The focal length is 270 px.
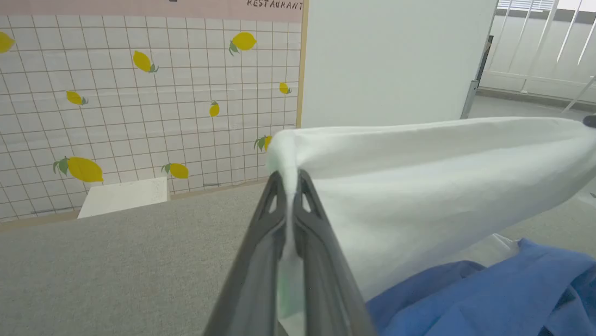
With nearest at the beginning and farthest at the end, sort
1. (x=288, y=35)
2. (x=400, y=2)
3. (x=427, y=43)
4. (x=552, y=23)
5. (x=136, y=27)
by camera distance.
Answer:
(x=136, y=27) → (x=288, y=35) → (x=400, y=2) → (x=427, y=43) → (x=552, y=23)

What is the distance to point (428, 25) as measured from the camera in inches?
47.37

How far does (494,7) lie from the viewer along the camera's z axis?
1.333 m

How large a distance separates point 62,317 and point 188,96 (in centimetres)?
64.3

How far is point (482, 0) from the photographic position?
4.174ft

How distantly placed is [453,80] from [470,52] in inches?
6.27

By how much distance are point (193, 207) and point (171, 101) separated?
48.5 centimetres

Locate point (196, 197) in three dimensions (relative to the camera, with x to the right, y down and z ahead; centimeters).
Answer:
(-15.9, 4.6, 40.8)

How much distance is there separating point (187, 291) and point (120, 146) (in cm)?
65.7

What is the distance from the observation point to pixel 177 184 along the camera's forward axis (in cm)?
86.6

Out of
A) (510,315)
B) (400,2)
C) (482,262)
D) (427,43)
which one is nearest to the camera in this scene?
(510,315)

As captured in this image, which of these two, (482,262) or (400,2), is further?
(400,2)

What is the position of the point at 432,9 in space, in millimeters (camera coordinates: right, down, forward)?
(590, -699, 1172)

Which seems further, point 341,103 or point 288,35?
point 341,103

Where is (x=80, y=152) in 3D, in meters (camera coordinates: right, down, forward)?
(-0.612, -0.042, 0.697)

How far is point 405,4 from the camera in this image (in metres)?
1.103

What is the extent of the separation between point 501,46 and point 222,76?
133.05 inches

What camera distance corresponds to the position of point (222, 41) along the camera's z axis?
724mm

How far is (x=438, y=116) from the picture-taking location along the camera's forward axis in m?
1.508

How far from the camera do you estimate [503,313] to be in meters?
0.231

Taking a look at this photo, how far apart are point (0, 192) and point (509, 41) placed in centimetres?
402.7

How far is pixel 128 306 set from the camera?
0.778 ft
